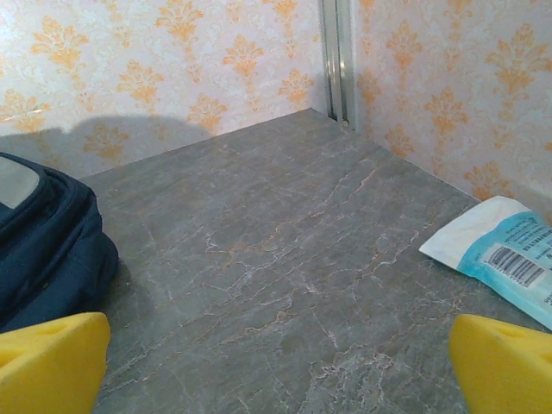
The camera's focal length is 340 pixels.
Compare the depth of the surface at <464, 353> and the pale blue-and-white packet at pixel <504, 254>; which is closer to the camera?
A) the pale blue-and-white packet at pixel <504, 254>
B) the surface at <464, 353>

B

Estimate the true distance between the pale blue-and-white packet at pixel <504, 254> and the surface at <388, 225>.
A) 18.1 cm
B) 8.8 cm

B

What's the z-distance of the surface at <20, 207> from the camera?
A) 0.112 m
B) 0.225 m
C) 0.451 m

B

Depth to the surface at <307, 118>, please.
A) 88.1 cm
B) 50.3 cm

B

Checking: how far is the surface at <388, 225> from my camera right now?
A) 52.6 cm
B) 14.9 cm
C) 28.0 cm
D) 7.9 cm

C

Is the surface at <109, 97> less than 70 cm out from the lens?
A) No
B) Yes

B

